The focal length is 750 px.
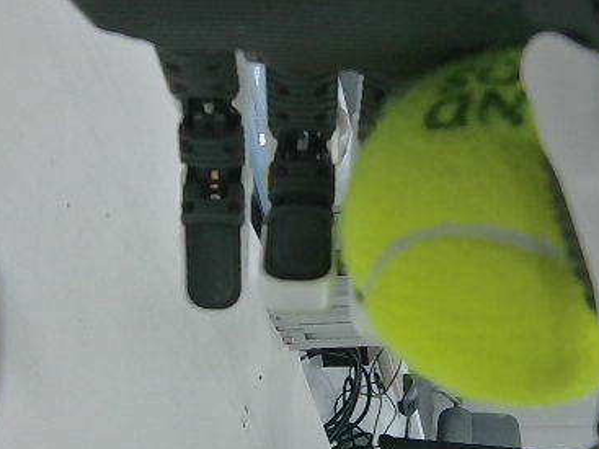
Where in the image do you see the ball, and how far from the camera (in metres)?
(477, 252), 0.102 metres

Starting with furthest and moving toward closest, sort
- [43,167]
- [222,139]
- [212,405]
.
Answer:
1. [212,405]
2. [43,167]
3. [222,139]

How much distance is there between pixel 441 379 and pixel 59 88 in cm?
34.5

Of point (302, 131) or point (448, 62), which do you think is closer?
point (448, 62)

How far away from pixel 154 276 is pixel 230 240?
32.0 centimetres

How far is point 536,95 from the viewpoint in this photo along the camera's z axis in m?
0.082

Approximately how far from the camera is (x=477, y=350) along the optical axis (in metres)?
0.108

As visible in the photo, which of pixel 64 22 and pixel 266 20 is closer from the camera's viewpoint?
pixel 266 20

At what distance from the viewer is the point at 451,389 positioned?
11.6 cm

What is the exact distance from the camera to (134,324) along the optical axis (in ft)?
1.513

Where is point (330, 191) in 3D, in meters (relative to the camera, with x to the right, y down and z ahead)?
(0.008, -0.008, 0.183)

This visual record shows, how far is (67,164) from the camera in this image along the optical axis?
412mm

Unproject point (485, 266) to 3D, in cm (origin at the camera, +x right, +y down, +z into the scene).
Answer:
(2.5, 0.6, 10.2)

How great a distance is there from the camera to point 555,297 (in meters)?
0.099

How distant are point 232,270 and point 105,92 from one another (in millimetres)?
300

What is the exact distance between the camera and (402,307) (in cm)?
11.2

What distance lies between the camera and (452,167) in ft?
0.332

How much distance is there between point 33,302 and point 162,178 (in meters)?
0.158
